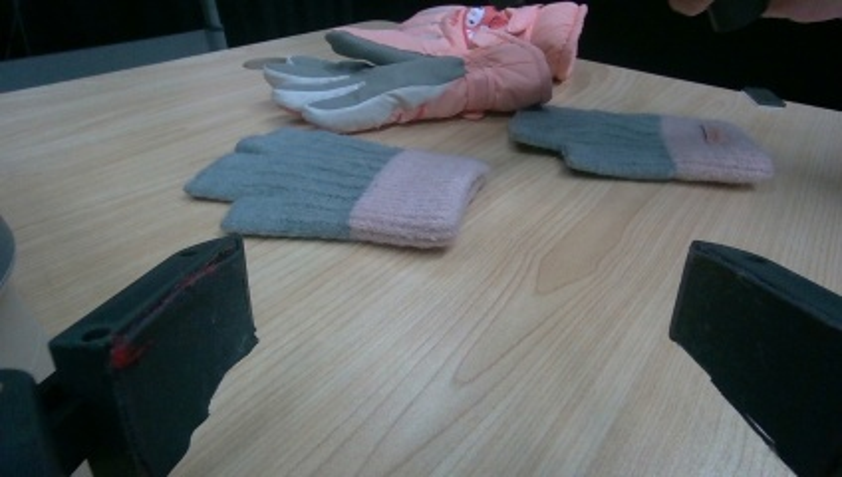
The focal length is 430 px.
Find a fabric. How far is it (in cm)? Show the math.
Position in the image: (626, 146)
Opposite edges: (510, 136), (769, 157)
Apparent span = √((769 − 510)² + (157 − 136)²) = 260 px
True span ≈ 15.8 cm
Depth = focal length × true span ÷ apparent span = 430 × 15.8 ÷ 260 = 26.1 cm
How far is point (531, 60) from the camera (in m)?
0.32
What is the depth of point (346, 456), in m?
0.13
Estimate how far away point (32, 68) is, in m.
1.10
